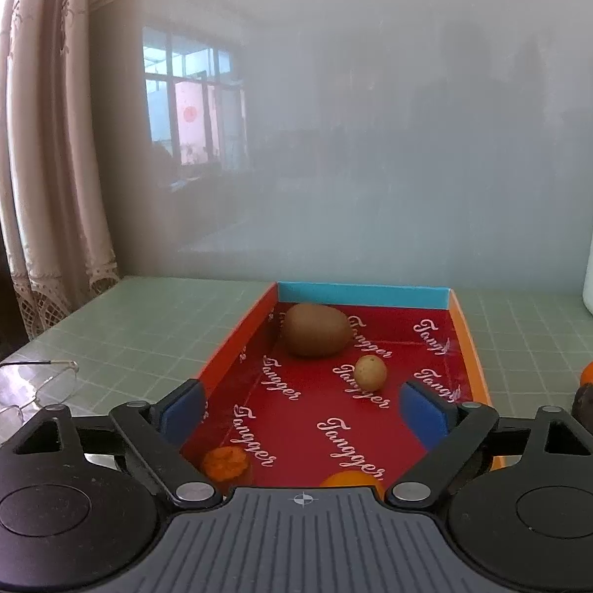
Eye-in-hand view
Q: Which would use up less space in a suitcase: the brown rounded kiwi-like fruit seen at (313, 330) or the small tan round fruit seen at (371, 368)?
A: the small tan round fruit
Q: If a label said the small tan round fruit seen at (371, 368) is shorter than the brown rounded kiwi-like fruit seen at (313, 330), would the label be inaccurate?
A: no
